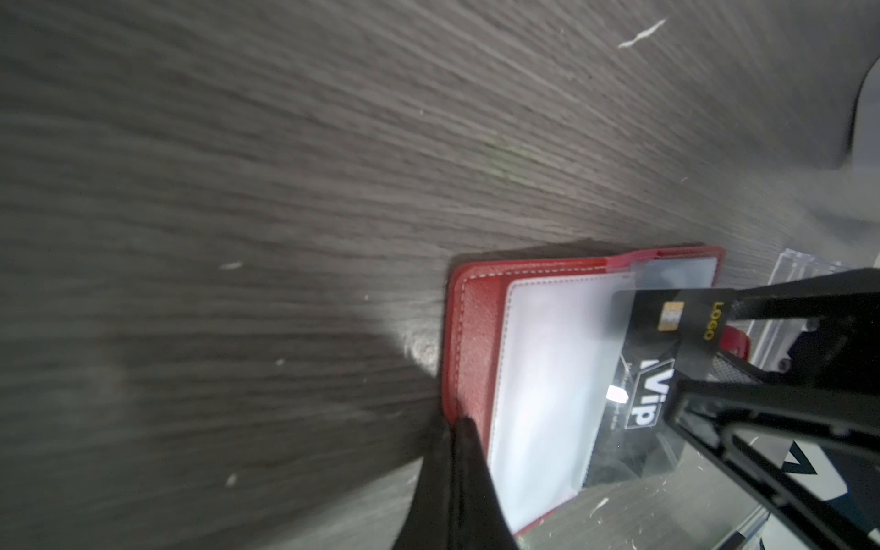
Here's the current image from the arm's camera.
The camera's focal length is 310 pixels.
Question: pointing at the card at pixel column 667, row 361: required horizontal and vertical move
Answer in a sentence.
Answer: The horizontal and vertical correction to target the card at pixel column 667, row 361 is 8.9 centimeters right and 0.2 centimeters up.

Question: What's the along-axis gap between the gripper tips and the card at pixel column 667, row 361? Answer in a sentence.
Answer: Looking down the gripper's axis, the fingertips are behind the card at pixel column 667, row 361 by 3.1 centimeters.

